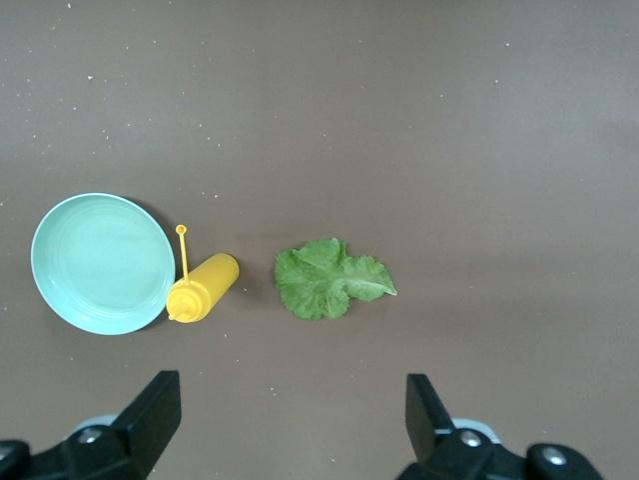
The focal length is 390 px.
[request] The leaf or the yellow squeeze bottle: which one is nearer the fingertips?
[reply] yellow squeeze bottle
